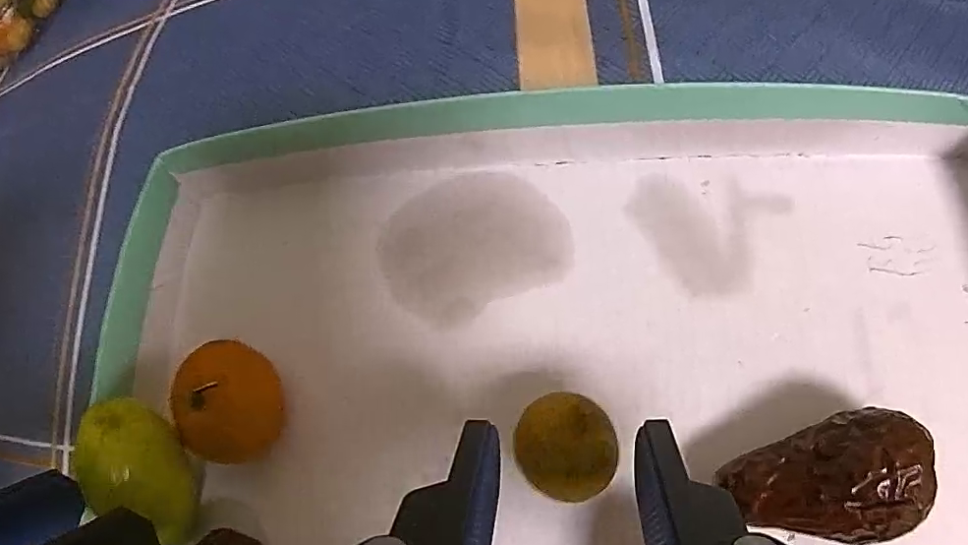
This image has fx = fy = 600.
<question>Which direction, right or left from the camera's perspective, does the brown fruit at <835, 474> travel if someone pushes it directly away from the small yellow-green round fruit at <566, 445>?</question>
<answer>right</answer>
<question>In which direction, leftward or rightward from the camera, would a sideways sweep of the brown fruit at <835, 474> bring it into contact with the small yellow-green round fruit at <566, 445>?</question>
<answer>leftward</answer>
